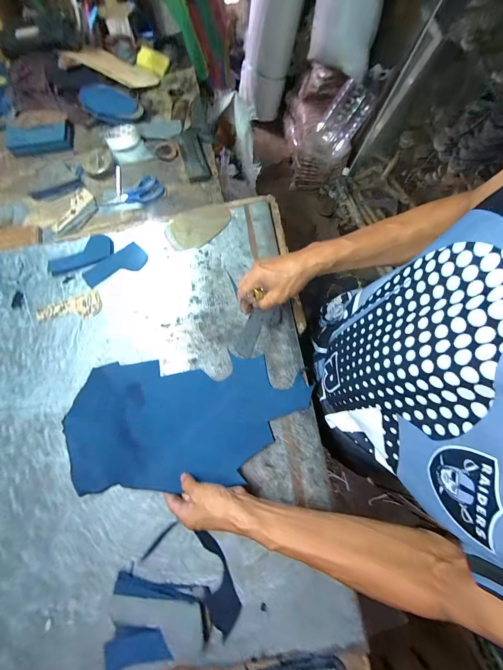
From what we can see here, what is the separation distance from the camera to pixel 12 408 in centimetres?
47.3

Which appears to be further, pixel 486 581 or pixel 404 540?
pixel 404 540

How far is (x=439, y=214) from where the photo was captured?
13.07 inches

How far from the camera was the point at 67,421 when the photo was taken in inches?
18.18

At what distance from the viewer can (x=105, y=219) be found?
2.015ft

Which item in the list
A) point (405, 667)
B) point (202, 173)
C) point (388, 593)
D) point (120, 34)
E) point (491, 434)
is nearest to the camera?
point (491, 434)

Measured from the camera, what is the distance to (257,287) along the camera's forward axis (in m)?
0.404

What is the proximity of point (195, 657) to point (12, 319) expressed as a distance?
0.648 m

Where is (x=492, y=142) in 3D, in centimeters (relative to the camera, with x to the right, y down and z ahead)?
(101.3, -81.2, 110.6)

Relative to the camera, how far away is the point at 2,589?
399 millimetres

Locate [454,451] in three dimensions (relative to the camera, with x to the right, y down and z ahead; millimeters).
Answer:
(175, 100, 226)

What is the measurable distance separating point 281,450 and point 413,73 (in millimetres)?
1768

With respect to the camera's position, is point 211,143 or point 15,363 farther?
point 211,143

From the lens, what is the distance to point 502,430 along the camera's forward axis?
0.186 metres

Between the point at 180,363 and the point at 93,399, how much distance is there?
16.5 centimetres

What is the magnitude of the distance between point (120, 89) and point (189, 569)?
1.126m

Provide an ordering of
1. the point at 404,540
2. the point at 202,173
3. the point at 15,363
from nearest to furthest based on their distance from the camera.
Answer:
the point at 404,540 < the point at 15,363 < the point at 202,173

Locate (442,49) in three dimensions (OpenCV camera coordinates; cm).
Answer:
(81.7, -122.6, 112.6)

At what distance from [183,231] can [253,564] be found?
61.7cm

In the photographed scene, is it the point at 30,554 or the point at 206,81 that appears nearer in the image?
the point at 30,554

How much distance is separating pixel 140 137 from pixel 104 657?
3.352 feet

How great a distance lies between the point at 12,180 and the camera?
66.2 cm

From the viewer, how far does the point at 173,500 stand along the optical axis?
1.301ft
